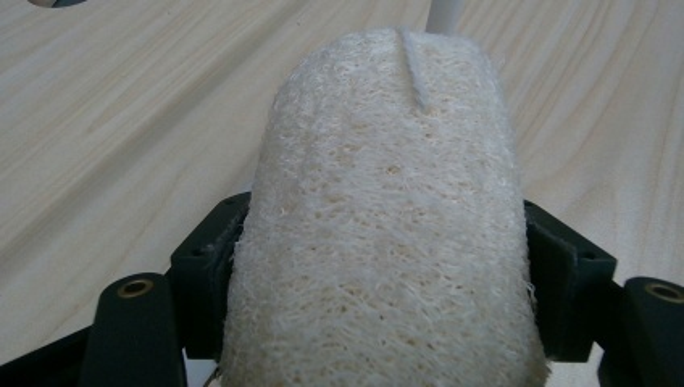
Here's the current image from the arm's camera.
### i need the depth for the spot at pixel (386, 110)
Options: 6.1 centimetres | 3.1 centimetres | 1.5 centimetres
6.1 centimetres

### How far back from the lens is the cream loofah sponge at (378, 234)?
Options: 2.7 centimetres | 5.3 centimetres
5.3 centimetres

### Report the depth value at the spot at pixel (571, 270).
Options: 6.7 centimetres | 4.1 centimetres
6.7 centimetres

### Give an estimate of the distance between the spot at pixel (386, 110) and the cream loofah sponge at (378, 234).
2.2 centimetres

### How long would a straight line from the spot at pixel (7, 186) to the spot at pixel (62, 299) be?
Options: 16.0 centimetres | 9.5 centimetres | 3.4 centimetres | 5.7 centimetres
5.7 centimetres

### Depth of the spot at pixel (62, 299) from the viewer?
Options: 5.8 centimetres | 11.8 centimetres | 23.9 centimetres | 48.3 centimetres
11.8 centimetres

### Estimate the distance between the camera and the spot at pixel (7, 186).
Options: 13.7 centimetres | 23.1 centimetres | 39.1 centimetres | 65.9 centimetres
13.7 centimetres

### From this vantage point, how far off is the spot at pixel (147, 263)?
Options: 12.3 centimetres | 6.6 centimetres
12.3 centimetres

